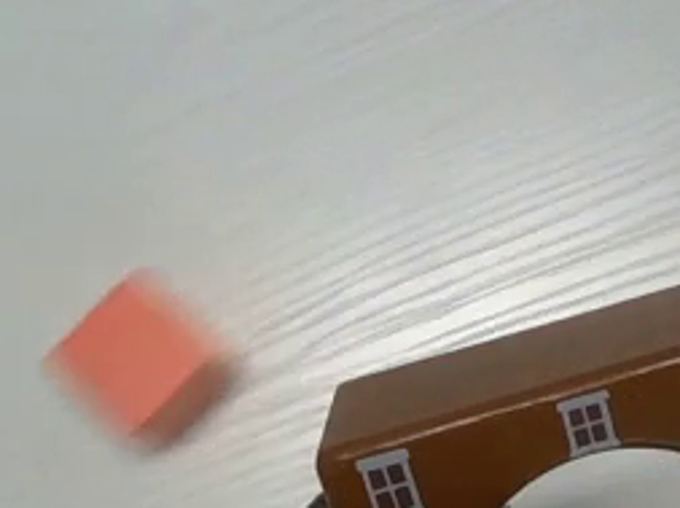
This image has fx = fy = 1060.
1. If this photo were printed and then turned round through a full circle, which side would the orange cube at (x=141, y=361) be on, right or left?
Left.
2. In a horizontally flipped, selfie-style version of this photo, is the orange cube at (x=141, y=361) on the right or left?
Right.
